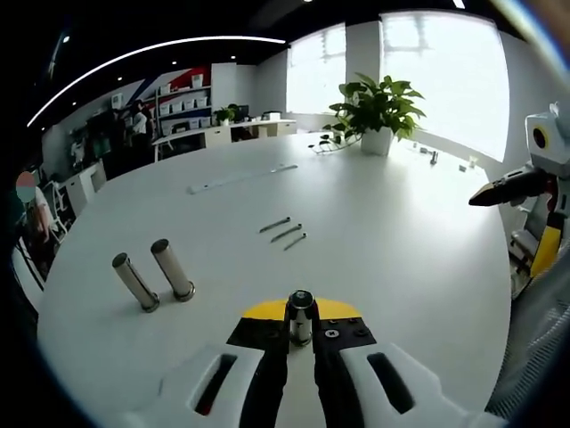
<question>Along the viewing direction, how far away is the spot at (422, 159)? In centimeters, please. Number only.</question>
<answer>78.7</answer>
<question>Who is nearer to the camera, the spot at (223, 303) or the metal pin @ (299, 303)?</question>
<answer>metal pin @ (299, 303)</answer>
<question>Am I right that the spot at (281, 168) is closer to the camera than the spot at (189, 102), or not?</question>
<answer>yep</answer>
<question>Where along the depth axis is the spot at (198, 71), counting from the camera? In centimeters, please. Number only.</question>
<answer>343.9</answer>
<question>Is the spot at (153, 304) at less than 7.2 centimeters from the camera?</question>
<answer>nope</answer>
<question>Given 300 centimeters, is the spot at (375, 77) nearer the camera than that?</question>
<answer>yep</answer>
